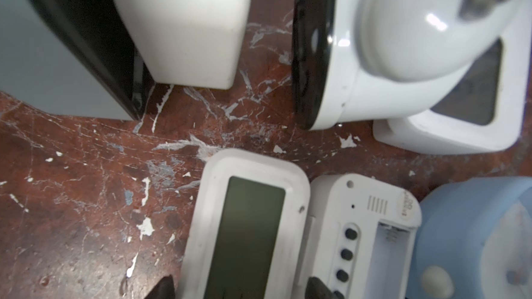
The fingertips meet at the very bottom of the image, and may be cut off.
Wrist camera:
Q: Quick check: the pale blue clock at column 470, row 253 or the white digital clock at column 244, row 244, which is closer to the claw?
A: Between the pale blue clock at column 470, row 253 and the white digital clock at column 244, row 244, the closer to the fingers is the white digital clock.
